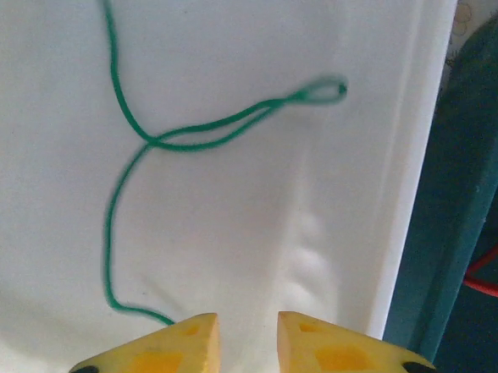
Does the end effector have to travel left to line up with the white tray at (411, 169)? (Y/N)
N

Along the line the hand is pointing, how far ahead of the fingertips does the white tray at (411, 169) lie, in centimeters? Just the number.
7.1

